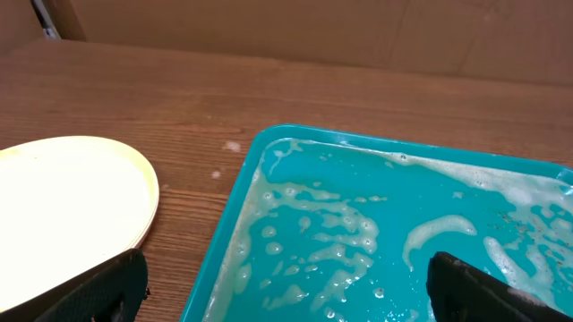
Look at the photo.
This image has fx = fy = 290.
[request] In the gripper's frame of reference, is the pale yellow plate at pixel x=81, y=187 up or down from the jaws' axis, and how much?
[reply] Shift 79 mm down.
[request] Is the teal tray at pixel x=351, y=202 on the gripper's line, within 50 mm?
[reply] No
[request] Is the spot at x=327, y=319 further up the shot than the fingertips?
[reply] No.
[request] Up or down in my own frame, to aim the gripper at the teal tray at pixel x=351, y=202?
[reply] The gripper should go down.
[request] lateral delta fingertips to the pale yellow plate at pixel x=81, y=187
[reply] It's 208 mm to the left.
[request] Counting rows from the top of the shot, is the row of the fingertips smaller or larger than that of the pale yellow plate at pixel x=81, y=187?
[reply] The row number is larger for the fingertips.
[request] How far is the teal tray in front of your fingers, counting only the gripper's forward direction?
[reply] That'd be 183 mm.
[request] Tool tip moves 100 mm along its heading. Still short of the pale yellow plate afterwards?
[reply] Yes
